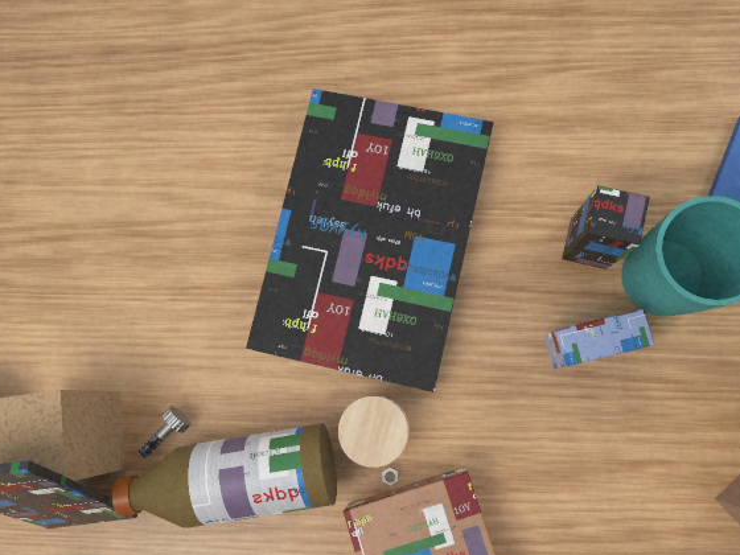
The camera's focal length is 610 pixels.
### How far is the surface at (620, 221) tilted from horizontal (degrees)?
approximately 0°

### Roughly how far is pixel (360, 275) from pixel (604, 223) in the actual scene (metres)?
approximately 0.19 m

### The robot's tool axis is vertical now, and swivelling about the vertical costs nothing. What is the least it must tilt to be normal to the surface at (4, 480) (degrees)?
approximately 67°

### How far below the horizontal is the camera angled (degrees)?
approximately 78°

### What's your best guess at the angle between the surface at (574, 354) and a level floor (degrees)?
approximately 0°

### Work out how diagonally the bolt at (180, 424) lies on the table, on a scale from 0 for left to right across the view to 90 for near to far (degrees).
approximately 46°

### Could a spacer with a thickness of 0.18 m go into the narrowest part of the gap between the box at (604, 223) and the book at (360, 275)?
no

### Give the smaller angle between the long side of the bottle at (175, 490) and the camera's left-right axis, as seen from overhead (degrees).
approximately 9°

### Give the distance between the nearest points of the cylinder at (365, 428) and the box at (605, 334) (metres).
approximately 0.13 m

